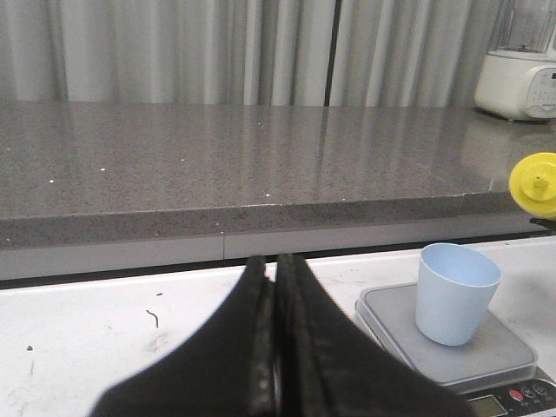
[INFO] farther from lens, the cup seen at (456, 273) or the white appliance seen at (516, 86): The white appliance
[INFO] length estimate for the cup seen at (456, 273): 10.3 centimetres
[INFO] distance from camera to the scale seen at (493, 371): 41.0 centimetres
